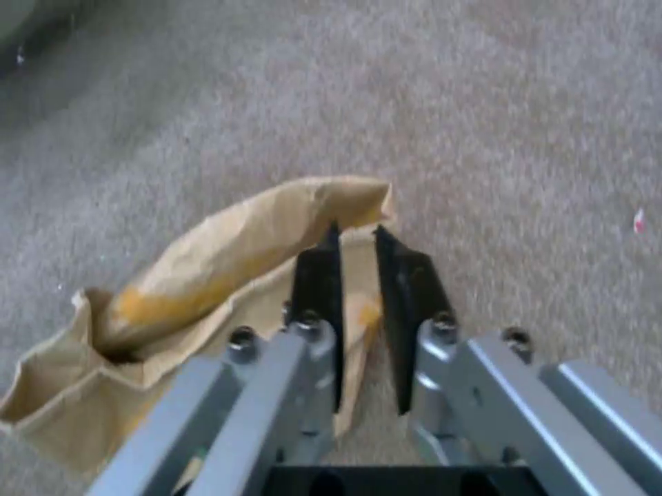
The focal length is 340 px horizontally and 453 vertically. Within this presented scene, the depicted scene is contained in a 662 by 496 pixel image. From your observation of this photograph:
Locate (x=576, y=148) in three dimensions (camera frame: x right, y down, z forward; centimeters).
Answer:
(17.2, -5.3, 23.4)

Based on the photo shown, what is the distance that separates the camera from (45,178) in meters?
0.30

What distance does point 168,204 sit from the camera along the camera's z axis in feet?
0.88

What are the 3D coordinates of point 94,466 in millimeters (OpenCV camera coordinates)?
(-109, 75, 153)

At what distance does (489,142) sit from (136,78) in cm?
34.2

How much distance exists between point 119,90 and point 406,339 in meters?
0.38

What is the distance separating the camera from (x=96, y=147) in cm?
31.3

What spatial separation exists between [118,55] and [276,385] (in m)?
0.42

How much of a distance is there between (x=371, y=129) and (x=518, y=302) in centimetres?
14.3

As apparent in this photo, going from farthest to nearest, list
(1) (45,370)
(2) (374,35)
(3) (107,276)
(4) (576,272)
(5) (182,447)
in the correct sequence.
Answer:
1. (2) (374,35)
2. (3) (107,276)
3. (4) (576,272)
4. (1) (45,370)
5. (5) (182,447)

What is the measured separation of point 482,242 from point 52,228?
335 mm

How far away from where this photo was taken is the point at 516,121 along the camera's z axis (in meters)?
0.25

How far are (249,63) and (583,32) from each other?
0.30m

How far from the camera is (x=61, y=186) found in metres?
0.30

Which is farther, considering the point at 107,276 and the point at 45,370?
the point at 107,276

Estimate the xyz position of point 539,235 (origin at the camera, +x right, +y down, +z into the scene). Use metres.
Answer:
(0.131, -0.006, 0.210)

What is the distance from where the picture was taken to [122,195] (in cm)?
28.2

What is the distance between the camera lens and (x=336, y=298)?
9.7cm

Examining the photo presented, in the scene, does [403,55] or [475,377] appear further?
[403,55]

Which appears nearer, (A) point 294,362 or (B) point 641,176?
(A) point 294,362

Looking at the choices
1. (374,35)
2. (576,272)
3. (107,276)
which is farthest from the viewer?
(374,35)

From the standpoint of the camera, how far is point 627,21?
0.28 meters

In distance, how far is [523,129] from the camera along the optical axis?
0.808 ft
